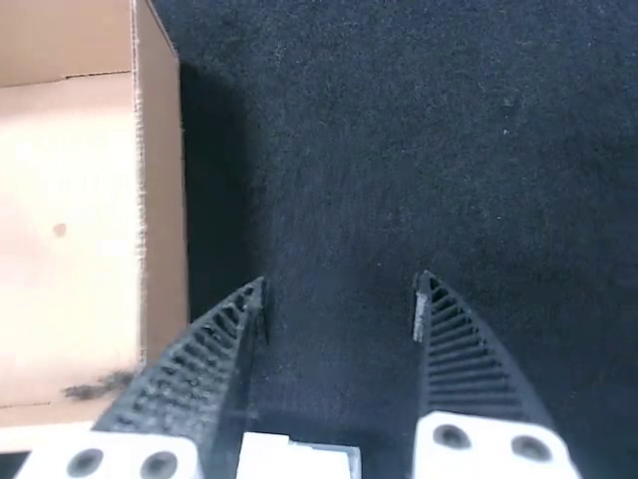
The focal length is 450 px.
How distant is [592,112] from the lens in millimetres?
188

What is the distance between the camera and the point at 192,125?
19.7 centimetres

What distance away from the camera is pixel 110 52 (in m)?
0.192

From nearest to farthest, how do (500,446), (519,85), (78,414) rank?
1. (500,446)
2. (78,414)
3. (519,85)

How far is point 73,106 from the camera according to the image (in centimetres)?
20.4

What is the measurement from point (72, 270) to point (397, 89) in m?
0.157

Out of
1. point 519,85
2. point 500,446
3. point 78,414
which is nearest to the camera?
point 500,446

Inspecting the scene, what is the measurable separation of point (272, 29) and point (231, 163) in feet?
0.219

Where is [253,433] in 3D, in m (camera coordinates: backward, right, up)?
(-0.167, -0.022, -0.073)

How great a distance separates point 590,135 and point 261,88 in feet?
0.455

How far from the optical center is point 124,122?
201 mm

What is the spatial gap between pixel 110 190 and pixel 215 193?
0.154ft

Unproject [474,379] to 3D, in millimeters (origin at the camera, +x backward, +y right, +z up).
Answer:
(-95, 34, -30)

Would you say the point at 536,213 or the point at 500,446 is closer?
the point at 500,446

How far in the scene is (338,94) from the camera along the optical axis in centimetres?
19.6

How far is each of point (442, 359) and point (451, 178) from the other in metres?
0.101

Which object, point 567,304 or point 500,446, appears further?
point 567,304

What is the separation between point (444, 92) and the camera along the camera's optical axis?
0.194 m

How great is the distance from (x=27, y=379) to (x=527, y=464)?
0.183 m

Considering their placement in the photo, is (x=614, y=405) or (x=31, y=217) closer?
(x=614, y=405)

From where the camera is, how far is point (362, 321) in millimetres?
173

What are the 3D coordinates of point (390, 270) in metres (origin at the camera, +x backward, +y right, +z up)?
(-0.176, 0.030, -0.014)

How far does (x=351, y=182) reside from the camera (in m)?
0.186
